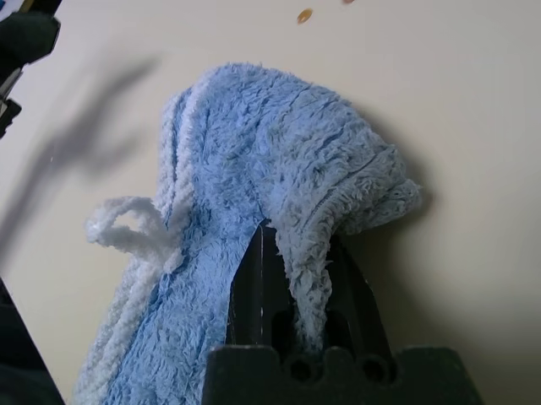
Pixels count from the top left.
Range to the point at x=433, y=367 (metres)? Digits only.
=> 0.059
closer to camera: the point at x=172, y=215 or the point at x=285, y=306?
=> point at x=285, y=306
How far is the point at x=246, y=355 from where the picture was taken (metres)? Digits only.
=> 0.061
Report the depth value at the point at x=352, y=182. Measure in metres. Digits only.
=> 0.098
